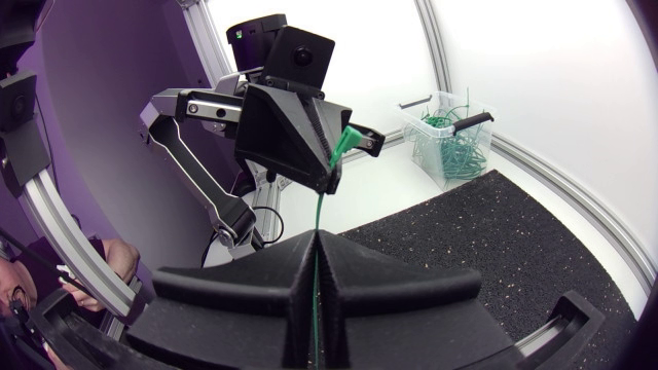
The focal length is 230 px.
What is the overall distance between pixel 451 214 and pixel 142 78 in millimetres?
2334

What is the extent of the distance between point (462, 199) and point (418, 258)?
18.2cm

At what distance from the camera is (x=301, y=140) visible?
0.110 m

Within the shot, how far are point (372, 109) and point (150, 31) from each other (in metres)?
2.522

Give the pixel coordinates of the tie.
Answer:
(318, 214)

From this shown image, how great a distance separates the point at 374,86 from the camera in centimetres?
74.8

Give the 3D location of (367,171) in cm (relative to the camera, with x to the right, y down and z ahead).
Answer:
(15.0, -0.8, 72.1)

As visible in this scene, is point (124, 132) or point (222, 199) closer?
point (222, 199)

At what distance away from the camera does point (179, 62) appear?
2.216 meters

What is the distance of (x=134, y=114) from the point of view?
1360 mm

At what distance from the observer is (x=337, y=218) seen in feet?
1.888

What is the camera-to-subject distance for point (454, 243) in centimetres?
36.4

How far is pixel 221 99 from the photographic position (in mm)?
150

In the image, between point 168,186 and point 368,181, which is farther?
point 168,186

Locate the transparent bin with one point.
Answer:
(450, 139)

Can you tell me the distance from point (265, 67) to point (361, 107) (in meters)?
0.653

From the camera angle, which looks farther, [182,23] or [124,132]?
[182,23]

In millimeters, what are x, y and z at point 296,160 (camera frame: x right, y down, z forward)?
(-12, -7, 125)

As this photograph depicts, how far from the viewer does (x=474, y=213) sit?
400mm
